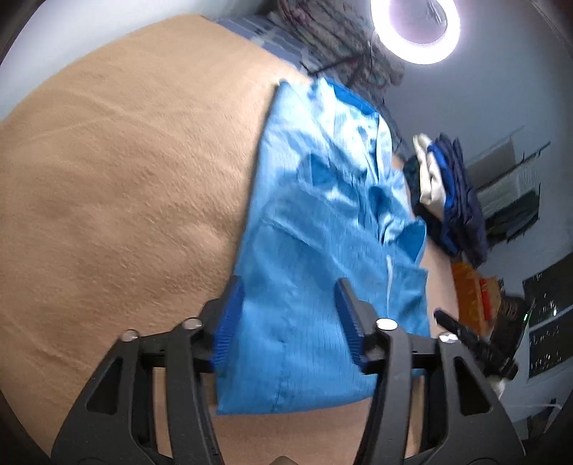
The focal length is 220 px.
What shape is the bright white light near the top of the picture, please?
A ring
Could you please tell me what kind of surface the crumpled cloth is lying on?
A flat, tan fabric-covered surface
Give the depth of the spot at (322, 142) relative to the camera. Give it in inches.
10.7
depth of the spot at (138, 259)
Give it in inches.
4.2
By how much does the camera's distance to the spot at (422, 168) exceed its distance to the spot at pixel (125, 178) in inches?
14.6
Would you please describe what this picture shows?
A light blue cloth lies loosely crumpled on a tan fabric-covered surface, with black gripper parts with blue tips in the foreground, and a glowing ring light and some dark patterned and folded fabrics in the background.
